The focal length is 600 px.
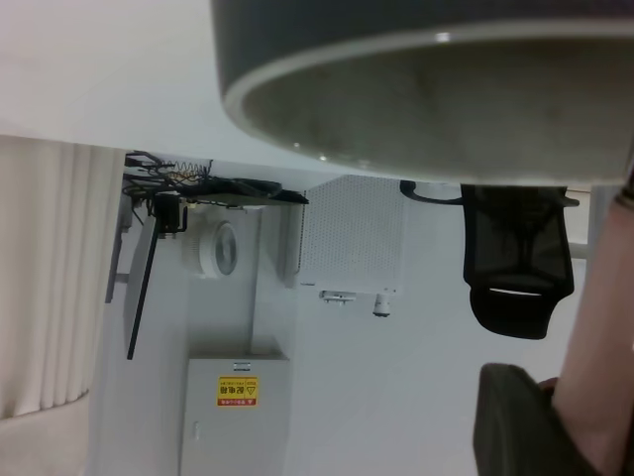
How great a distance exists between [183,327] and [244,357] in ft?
0.817

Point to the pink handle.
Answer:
[604,376]

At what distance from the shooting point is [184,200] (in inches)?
66.77

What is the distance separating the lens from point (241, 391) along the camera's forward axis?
218.2cm

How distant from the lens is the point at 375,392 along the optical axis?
7.772 ft

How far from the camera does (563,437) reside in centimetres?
9.4

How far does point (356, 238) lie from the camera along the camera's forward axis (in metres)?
2.268

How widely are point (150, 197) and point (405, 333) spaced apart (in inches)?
48.27

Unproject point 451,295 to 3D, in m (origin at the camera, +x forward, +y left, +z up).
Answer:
(2.451, -0.564, -0.211)

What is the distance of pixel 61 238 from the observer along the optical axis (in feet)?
2.164

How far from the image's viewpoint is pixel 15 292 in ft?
2.094

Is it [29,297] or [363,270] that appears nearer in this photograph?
[29,297]

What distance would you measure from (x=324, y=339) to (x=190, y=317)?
51.9cm

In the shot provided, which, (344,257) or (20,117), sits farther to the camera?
(344,257)

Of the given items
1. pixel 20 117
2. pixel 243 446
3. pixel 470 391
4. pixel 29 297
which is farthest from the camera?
pixel 470 391

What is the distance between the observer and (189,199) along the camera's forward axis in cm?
167.6

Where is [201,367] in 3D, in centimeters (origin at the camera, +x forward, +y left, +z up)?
(215.4, 39.5, -44.4)

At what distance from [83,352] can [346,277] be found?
1605 mm
